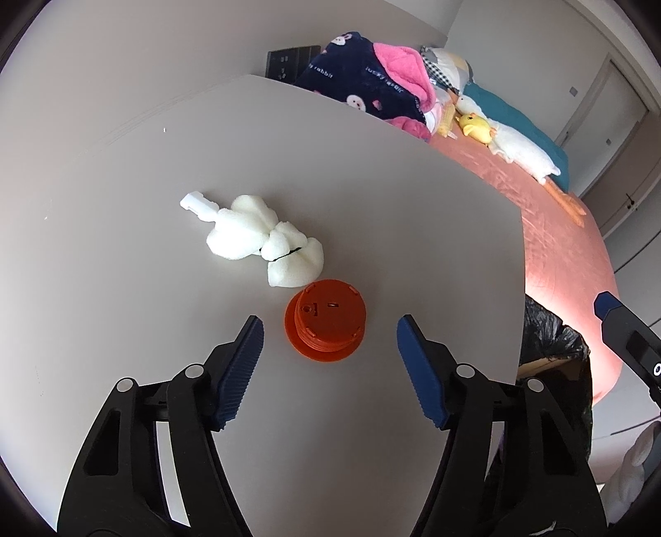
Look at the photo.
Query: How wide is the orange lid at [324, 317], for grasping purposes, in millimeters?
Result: ~43 mm.
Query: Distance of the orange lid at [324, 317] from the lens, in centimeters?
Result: ~12.1 cm.
